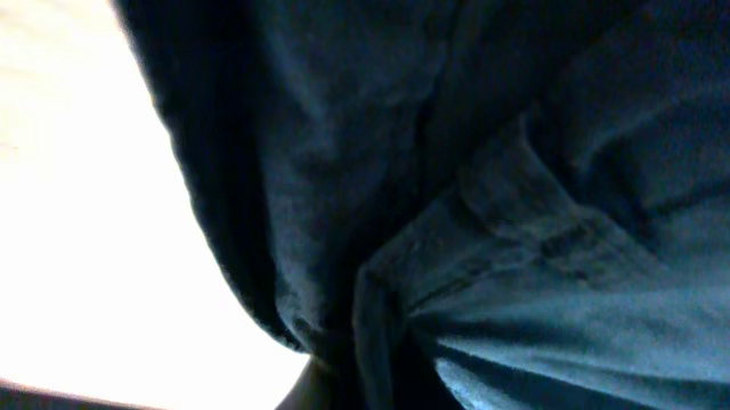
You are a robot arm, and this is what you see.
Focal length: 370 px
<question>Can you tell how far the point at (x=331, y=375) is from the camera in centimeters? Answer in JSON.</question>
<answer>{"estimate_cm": 6.4}</answer>
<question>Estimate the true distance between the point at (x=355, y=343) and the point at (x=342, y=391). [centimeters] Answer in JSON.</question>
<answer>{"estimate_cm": 1.0}</answer>
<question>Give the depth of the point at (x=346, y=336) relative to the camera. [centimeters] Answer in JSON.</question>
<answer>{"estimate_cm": 7.7}</answer>
